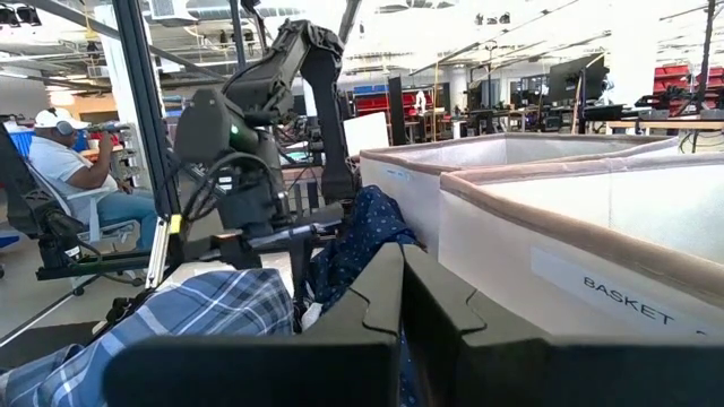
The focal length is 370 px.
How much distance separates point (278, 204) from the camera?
409mm

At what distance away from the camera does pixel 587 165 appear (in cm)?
25.0

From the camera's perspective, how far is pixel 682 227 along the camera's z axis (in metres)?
0.279

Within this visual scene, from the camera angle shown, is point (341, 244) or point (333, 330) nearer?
point (333, 330)

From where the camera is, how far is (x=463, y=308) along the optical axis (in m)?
0.068

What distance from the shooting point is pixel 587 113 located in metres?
3.879

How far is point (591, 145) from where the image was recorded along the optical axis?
0.512 meters

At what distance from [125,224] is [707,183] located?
386.5cm

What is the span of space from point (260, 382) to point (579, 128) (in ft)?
15.357

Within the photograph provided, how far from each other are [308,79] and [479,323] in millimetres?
670

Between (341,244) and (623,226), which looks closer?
(623,226)

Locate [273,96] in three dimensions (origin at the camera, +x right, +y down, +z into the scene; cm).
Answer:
(-10.7, -12.9, 43.7)

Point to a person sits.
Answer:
(68,170)

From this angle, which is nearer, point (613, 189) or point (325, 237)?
point (613, 189)

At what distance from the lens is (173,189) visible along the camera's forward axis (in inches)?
29.76

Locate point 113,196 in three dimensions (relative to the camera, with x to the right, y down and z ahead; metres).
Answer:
(-2.166, -0.074, 3.157)

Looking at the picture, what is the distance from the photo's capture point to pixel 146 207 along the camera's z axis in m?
3.304

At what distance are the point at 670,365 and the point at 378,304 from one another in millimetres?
44
